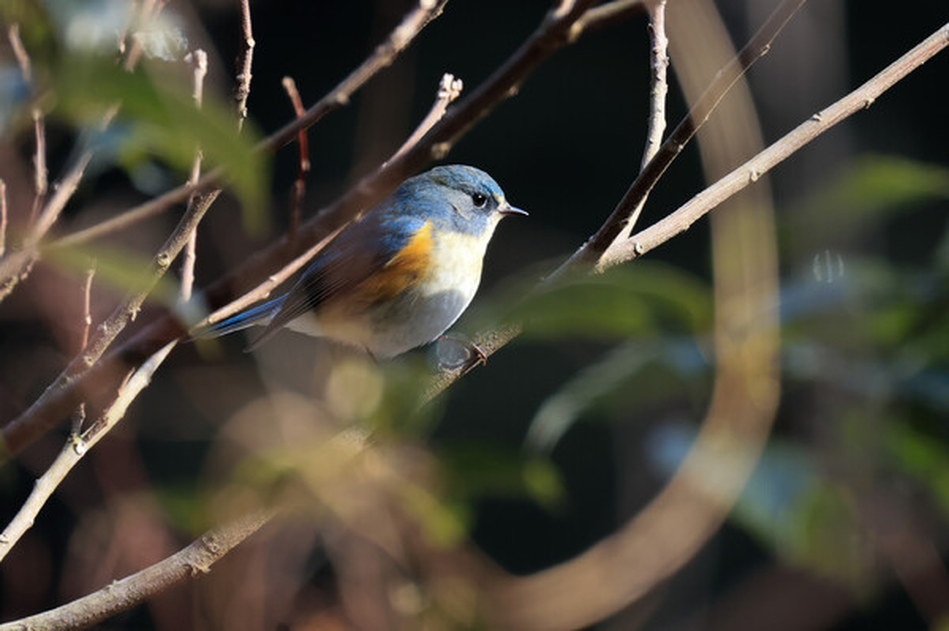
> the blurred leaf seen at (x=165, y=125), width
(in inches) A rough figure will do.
About 1 inch
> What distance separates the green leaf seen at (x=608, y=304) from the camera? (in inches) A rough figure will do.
About 19 inches
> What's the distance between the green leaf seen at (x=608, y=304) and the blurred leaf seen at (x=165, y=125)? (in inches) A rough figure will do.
About 5 inches
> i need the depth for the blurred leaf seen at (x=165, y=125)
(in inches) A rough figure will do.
About 19 inches
